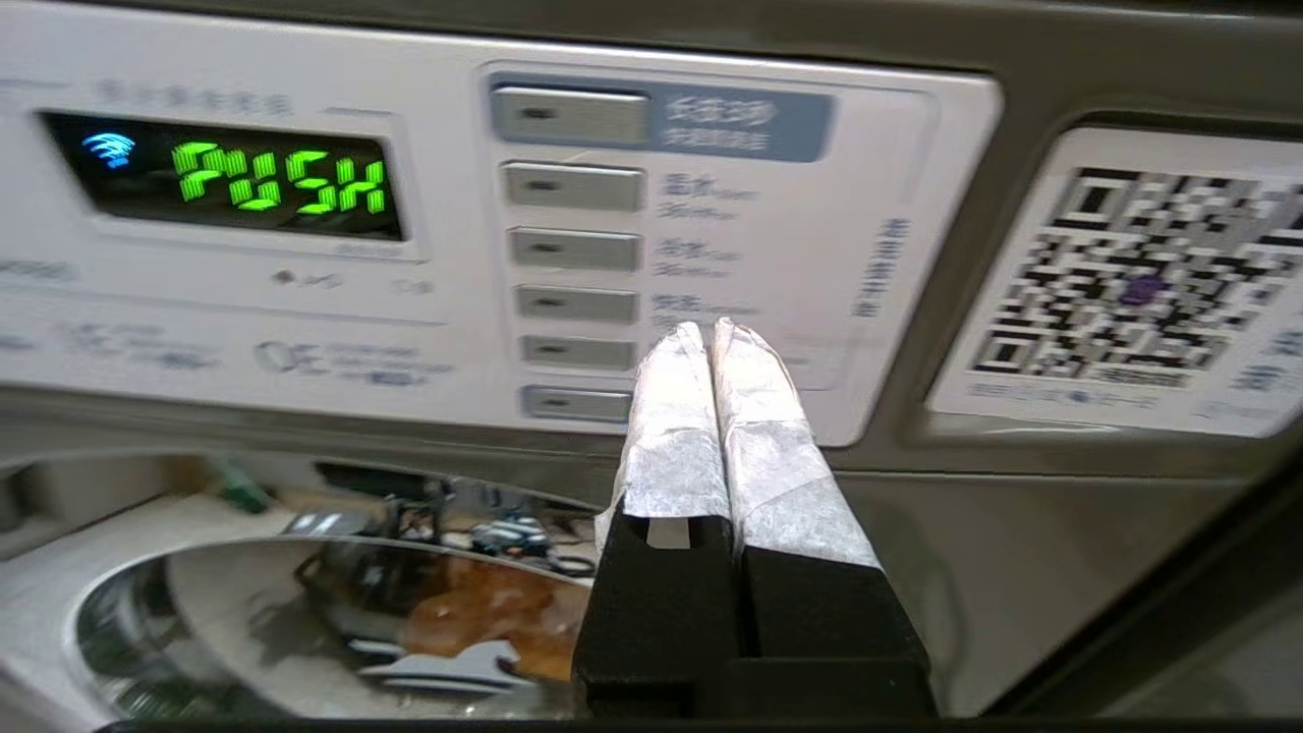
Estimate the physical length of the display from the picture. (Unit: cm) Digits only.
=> 6.6
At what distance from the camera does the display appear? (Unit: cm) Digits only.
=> 14.0
